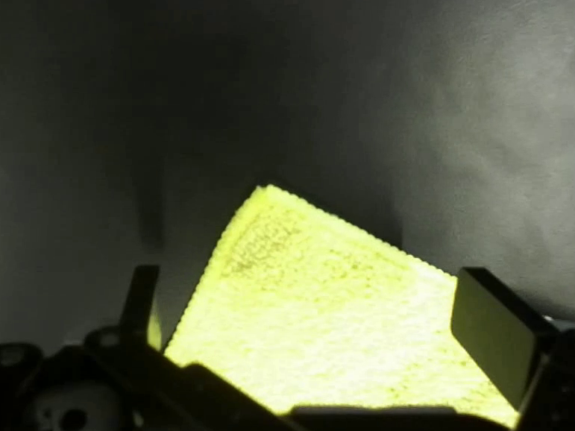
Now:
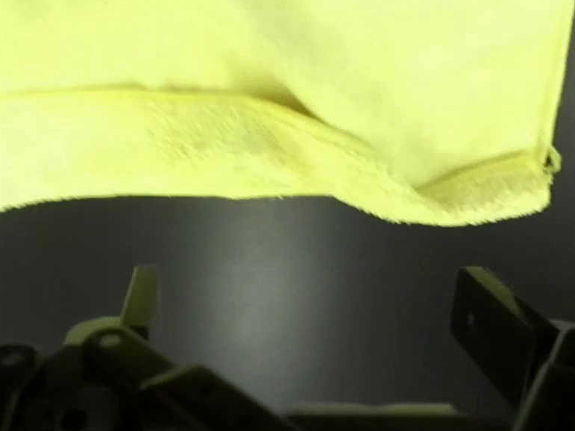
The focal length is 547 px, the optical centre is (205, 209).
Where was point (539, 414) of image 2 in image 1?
on the gripper
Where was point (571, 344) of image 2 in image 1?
on the gripper
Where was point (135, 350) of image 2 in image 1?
on the gripper
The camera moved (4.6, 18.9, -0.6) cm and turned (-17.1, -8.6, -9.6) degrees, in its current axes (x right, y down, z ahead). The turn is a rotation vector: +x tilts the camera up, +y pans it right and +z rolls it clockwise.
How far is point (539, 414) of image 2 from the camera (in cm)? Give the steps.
Match in image 1: it moves with the camera, so can't triangulate
Estimated depth ~ 8.6 cm
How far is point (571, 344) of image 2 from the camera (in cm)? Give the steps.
Match in image 1: it moves with the camera, so can't triangulate
Estimated depth ~ 11.4 cm
